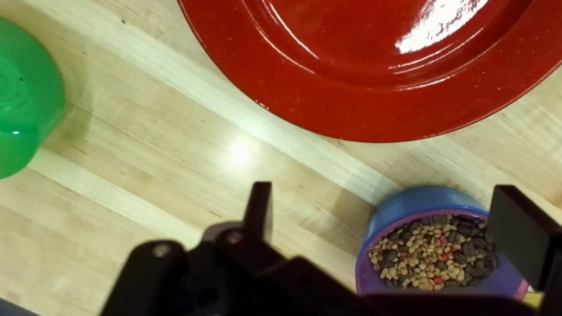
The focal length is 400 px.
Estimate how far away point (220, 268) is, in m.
0.108
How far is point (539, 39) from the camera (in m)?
0.238
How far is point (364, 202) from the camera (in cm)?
32.3
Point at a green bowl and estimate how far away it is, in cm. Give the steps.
Position in the image: (10, 95)
Edge pixels: (13, 23), (13, 174)
Apparent size = 174 − 23 = 151 px
Real size ≈ 10.5 cm
Depth = focal length × real size ÷ apparent size = 400 × 10.5 ÷ 151 = 27.8 cm
